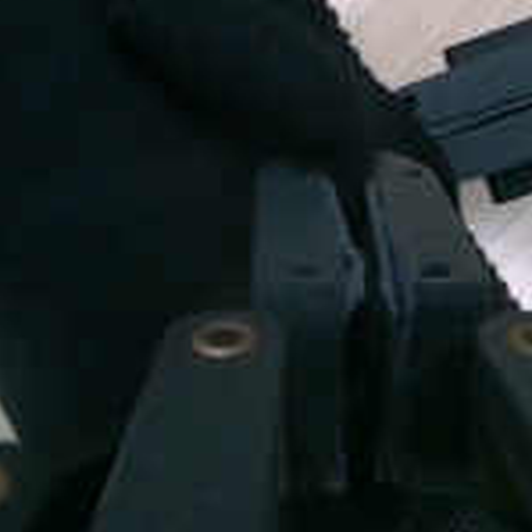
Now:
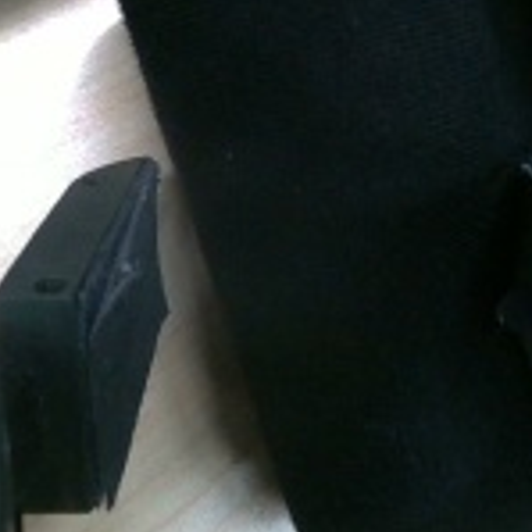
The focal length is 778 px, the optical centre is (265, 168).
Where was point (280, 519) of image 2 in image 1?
out of view
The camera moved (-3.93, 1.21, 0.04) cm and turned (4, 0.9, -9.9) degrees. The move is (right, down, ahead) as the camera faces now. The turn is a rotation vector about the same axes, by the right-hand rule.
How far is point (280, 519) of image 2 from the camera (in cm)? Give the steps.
In image 1: out of view, so can't triangulate
Depth ~ 12.2 cm
